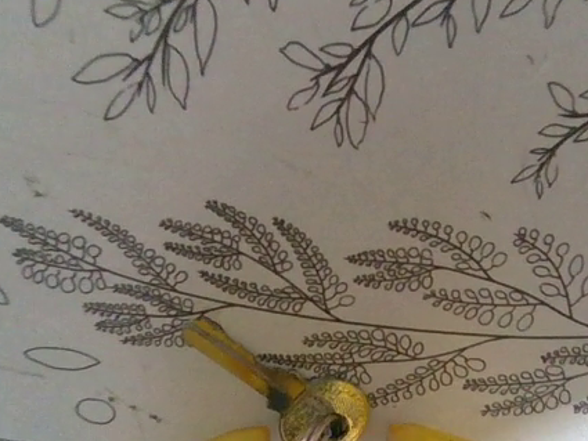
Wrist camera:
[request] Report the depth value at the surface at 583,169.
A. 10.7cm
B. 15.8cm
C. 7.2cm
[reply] C.
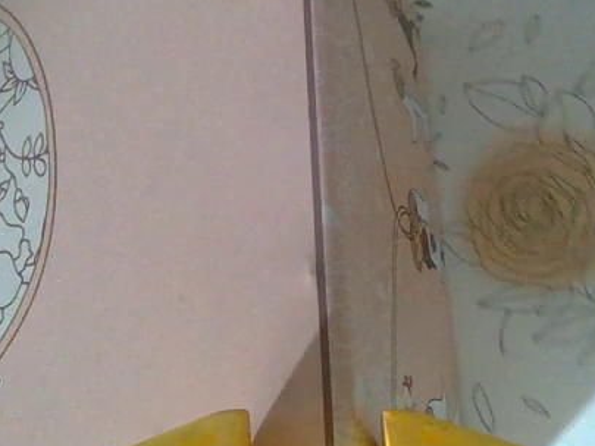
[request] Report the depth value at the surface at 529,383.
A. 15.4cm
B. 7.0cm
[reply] A.
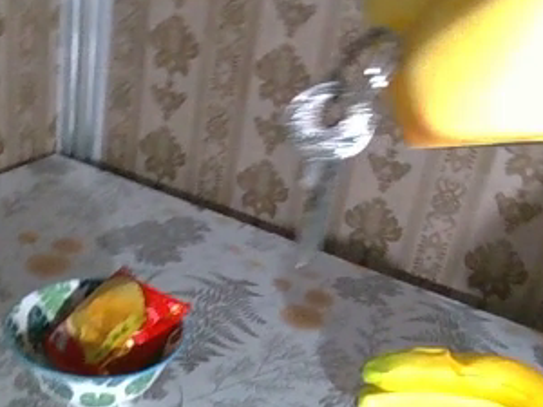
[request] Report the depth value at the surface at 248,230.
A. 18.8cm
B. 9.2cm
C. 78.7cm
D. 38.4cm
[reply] C.
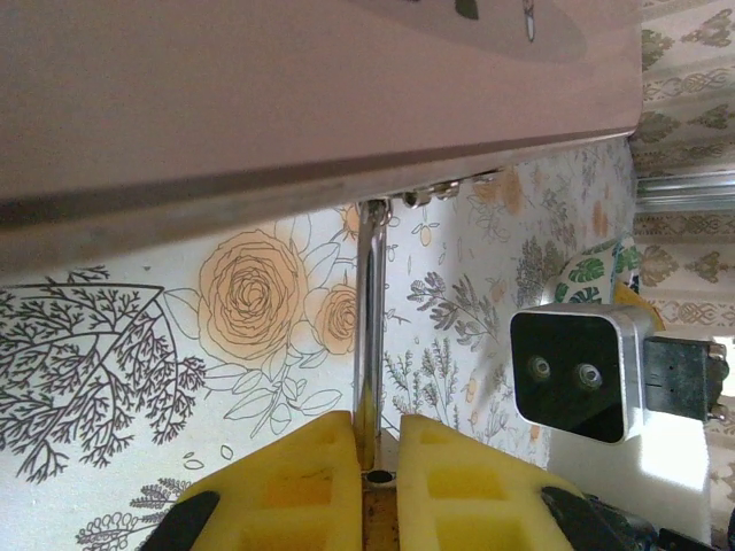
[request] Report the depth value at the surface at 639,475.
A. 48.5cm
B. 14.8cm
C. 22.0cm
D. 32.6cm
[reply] B.
